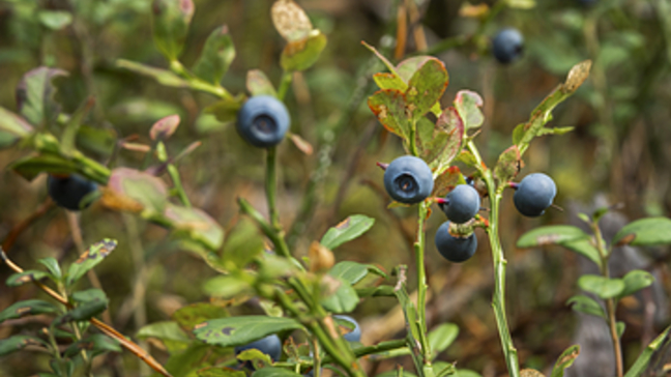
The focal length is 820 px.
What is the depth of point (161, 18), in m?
0.15
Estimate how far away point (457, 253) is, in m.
0.14
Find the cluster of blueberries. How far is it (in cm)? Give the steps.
Position in the image: (461, 201)
Opposite edges: (386, 191), (548, 207)
Apparent size = √((548 − 386)² + (207 − 191)²) = 163 px
True size ≈ 2.6 cm
Distance from the camera = focal length × true size / apparent size = 820 × 2.6 / 163 = 13.1 cm
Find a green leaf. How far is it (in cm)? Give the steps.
Position in the image: (242, 329)
Opposite edges: (195, 335), (299, 323)
Apparent size = √((299 − 195)² + (335 − 323)²) = 105 px
True size ≈ 1.7 cm
Distance from the camera = focal length × true size / apparent size = 820 × 1.7 / 105 = 13.3 cm
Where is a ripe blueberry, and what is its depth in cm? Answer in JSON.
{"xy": [408, 179], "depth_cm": 13.0}
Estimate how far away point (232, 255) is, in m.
0.11
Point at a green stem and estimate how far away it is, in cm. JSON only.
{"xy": [609, 300], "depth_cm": 17.3}
